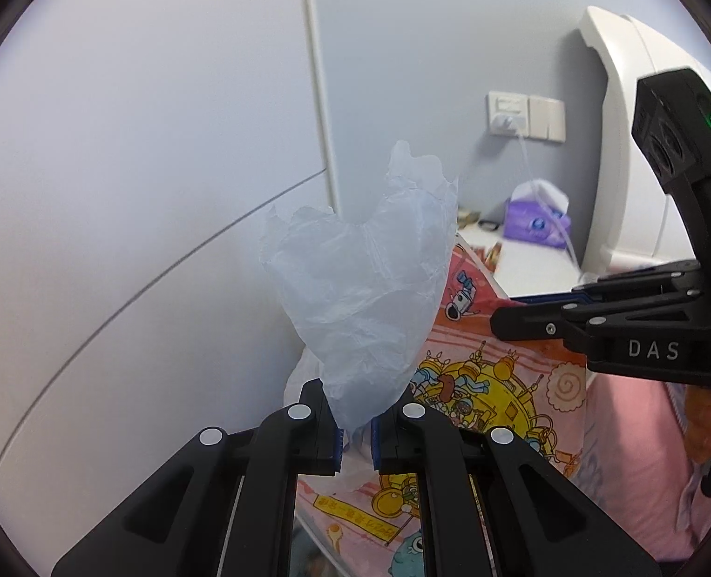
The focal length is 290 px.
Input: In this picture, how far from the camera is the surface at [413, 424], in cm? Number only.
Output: 7.1
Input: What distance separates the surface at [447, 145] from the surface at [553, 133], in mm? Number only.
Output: 226
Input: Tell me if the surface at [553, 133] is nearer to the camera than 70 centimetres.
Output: Yes.
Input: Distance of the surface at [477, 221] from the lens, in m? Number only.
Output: 0.567
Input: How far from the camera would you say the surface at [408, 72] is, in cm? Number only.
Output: 42.5
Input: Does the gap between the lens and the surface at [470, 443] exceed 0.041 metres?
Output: Yes.
